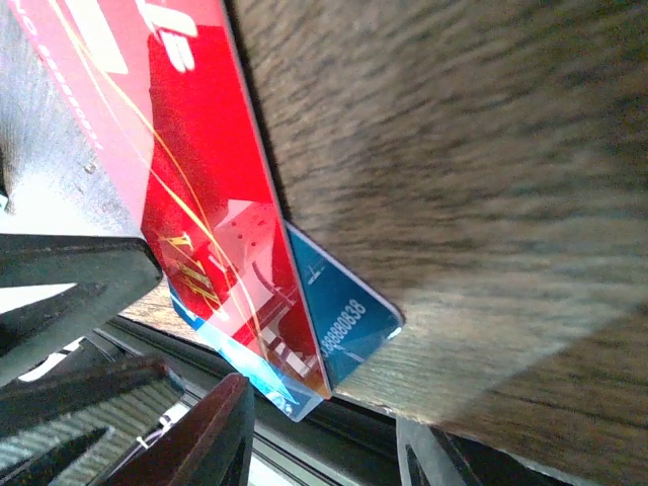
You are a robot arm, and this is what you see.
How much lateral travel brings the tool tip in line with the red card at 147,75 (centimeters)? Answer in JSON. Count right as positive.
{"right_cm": -2.4}
